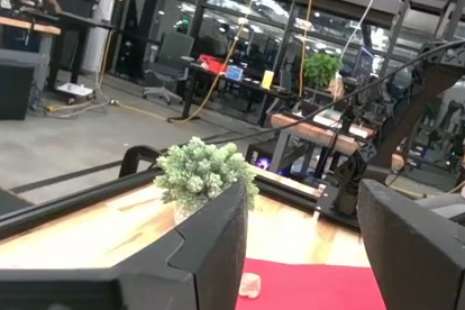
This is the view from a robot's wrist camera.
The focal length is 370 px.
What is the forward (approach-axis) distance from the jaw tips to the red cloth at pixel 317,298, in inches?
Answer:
11.0 in
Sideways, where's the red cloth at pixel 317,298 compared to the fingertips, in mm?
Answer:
54 mm right
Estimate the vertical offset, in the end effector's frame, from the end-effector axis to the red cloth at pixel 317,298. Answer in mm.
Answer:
313 mm down
